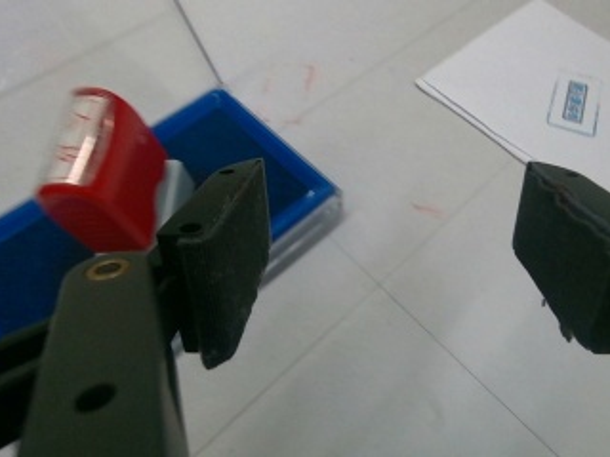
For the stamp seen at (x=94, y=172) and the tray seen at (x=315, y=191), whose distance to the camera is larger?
tray
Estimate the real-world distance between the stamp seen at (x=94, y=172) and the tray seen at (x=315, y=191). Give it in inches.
3.0
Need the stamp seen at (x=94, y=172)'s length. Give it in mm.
48
